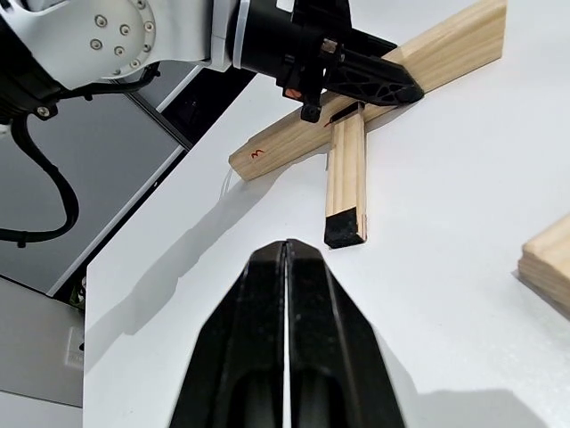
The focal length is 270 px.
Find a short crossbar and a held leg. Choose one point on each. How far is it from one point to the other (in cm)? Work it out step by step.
Short crossbar: pixel (345, 174), depth ~ 20.3 cm
Held leg: pixel (437, 50), depth ~ 19.2 cm
Gap across the image ~ 10.7 cm
Depth gap = 20.3 - 19.2 = 1.1 cm
Distance = sqrt(gap across the image**2 + depth gap**2) = sqrt(10.7**2 + 1.1**2) = 10.8 cm
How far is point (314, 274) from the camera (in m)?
0.073
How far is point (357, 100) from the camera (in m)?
0.237
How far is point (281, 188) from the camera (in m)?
0.273
